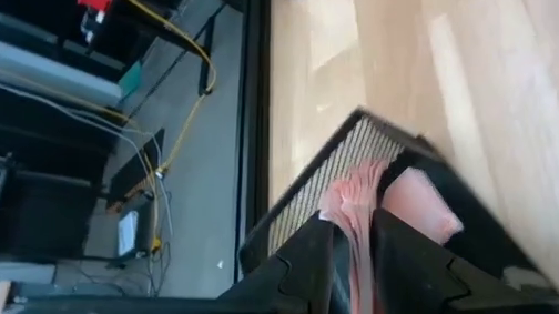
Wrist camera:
### For this photo, is the spot at (449, 57) or the spot at (293, 81) closer to the camera?
the spot at (449, 57)

### i need the depth for the spot at (77, 287)
2.83 m

### Guess how far the spot at (103, 70) is from the lens.
4.44 m

### What depth does the camera see the spot at (94, 44) at?
2.37 m

### From the camera's viewpoint, is the spot at (234, 76) closer in than the spot at (32, 90)? True or false?
true

### What's the distance between the spot at (103, 70) and the spot at (449, 57)?
4.87 m

### Distance from the spot at (77, 287) to the spot at (293, 81)?
3.14 m

